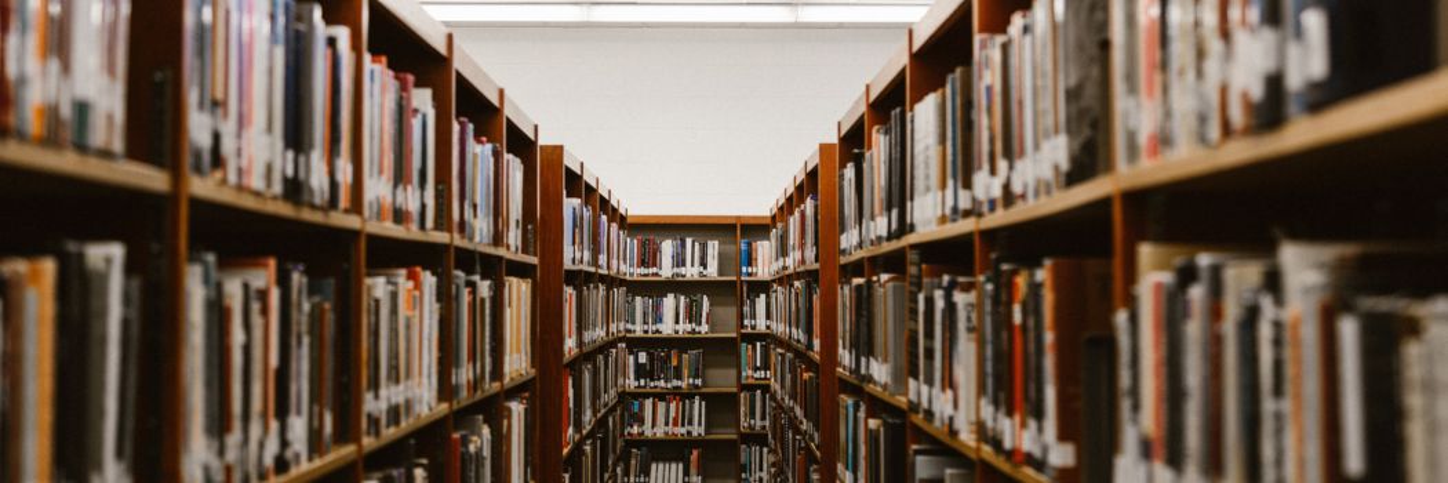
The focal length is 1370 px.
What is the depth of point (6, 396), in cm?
166.6
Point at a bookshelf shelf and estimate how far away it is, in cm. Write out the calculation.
Location: (269, 206)
Edge pixels: (190, 188), (360, 227)
Size in the image = √((360 - 190)² + (227 - 188)²) = 174 px
Real size ≈ 28.0 cm
Distance = focal length · real size / size in the image = 1370 · 28.0 / 174 = 220.5 cm
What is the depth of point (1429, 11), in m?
1.493
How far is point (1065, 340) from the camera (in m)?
2.202
